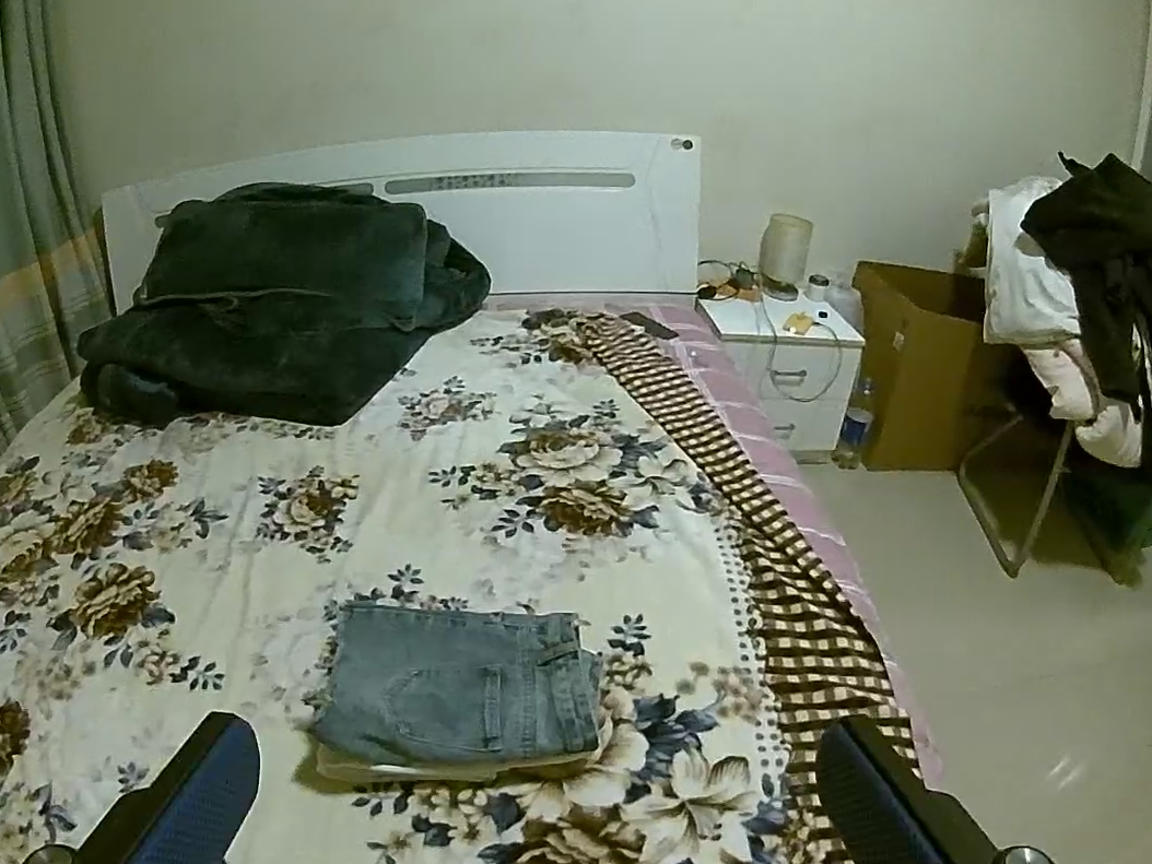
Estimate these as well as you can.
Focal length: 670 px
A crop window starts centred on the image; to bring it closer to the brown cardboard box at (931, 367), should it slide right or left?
Right.
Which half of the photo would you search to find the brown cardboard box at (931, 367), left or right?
Right.
